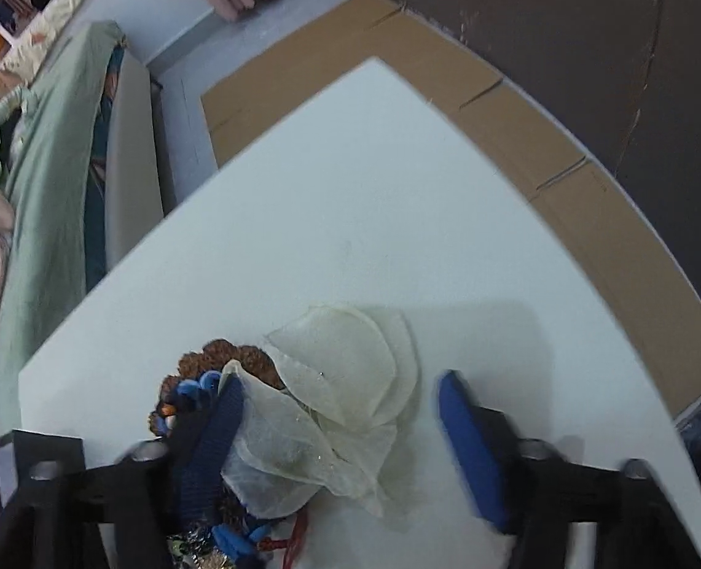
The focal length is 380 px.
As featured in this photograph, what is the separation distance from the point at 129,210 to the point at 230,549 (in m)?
0.73

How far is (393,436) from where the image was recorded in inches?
5.35

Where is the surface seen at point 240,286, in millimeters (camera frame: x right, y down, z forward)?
(-57, 1, 190)

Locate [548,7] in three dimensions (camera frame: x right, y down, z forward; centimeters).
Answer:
(31.2, -42.8, 40.7)

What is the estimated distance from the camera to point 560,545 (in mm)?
47

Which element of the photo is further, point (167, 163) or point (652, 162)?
point (167, 163)

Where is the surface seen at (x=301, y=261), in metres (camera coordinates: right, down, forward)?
(-0.023, -0.011, 0.180)

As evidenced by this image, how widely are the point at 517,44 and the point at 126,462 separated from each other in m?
0.79

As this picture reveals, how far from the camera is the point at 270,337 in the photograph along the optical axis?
0.16 m

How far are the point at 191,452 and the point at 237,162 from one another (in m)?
0.19

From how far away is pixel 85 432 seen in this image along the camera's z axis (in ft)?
0.69

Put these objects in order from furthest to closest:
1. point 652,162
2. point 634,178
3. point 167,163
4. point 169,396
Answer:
point 167,163
point 634,178
point 652,162
point 169,396

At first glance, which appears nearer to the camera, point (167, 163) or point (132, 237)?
point (132, 237)

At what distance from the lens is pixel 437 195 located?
16.1cm

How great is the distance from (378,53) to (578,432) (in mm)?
989

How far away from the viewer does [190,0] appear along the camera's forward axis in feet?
3.70

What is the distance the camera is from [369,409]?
0.14 meters

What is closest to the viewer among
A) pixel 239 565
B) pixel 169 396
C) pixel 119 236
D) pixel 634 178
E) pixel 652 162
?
pixel 239 565

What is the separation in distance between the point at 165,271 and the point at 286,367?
0.12 metres

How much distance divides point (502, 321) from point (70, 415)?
30.3 centimetres

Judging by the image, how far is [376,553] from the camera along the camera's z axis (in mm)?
125

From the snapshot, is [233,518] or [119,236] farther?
[119,236]

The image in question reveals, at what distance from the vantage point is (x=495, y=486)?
0.07 m
